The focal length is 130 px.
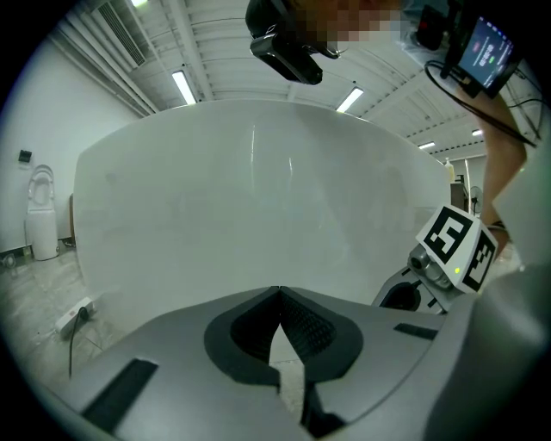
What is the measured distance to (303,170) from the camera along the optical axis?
43.1cm

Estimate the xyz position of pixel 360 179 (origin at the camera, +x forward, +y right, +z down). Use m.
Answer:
(0.452, 0.326, -0.166)

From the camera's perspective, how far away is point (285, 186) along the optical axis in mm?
424

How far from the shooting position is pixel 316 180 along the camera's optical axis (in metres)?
0.435

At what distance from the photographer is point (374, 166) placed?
1.511 feet

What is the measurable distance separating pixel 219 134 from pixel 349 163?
19.57 inches

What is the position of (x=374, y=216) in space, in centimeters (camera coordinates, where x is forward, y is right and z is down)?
(45.7, 38.9, -2.0)

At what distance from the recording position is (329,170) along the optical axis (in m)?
0.440

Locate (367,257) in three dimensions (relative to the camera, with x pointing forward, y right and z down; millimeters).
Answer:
(452, 357, 145)

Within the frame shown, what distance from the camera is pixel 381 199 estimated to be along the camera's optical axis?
46.2cm

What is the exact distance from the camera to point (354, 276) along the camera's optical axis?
445 millimetres

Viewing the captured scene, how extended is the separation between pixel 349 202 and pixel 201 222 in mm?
521

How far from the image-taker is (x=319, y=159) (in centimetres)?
43.8

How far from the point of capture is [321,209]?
0.435 meters
